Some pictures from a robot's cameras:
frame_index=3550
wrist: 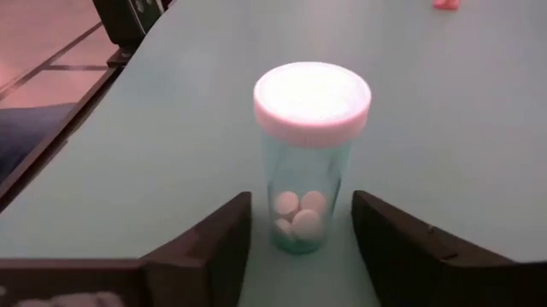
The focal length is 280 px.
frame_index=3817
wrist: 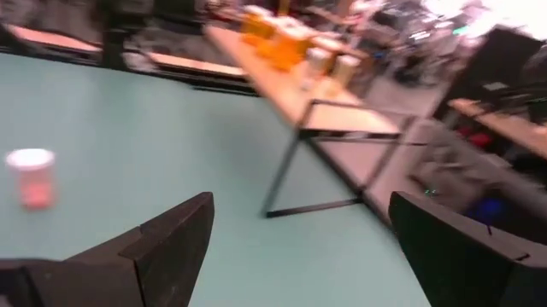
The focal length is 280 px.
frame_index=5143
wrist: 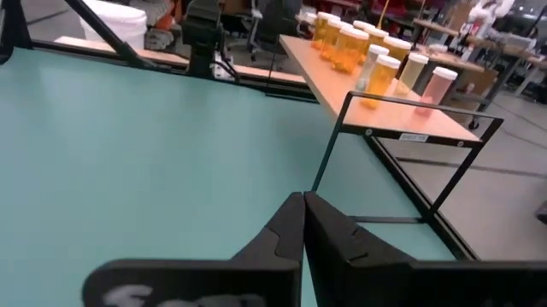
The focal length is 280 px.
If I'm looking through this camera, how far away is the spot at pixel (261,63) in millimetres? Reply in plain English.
It's roughly 3421 millimeters from the lens.
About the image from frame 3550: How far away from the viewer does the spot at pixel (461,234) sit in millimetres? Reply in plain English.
The depth is 97 millimeters.
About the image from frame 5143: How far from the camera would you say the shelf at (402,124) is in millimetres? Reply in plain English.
Roughly 324 millimeters from the viewpoint.
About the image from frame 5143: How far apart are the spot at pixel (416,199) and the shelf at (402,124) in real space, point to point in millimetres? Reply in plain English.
176 millimeters or so.
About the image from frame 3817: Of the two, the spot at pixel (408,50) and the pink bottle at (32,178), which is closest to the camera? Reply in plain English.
Looks like the pink bottle at (32,178).
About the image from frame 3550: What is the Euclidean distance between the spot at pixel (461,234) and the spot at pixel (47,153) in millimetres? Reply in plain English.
That's roughly 189 millimeters.
